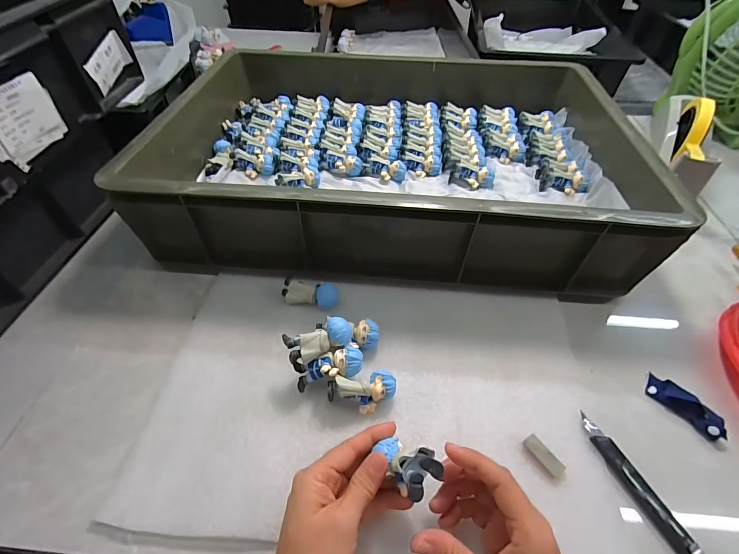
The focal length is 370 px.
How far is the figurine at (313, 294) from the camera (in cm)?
41.7
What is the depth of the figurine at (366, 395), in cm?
33.8
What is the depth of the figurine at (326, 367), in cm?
34.3
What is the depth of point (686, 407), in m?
0.335
